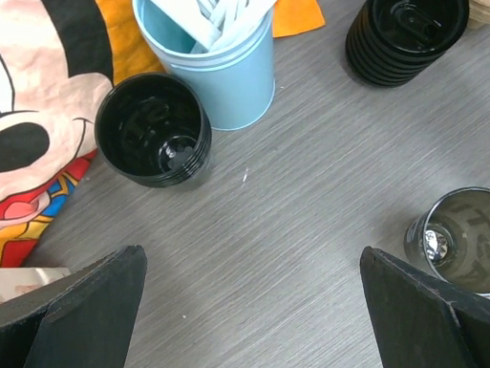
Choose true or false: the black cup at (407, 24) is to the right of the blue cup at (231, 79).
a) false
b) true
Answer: b)
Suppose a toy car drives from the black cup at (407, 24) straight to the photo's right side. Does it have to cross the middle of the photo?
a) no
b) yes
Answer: a)
